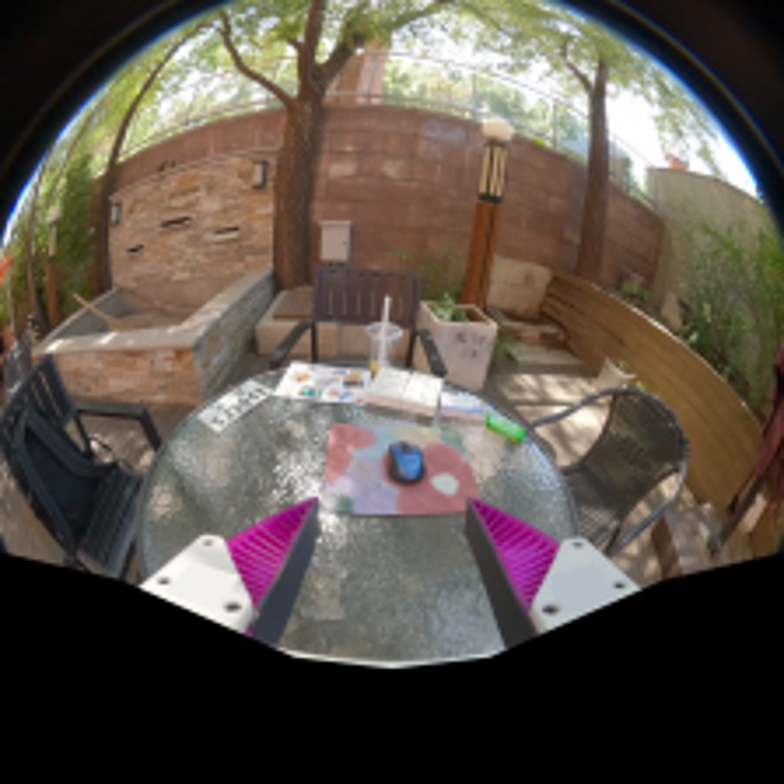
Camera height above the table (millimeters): 392
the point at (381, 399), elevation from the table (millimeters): 18
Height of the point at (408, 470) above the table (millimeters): 26
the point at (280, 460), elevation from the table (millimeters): 0
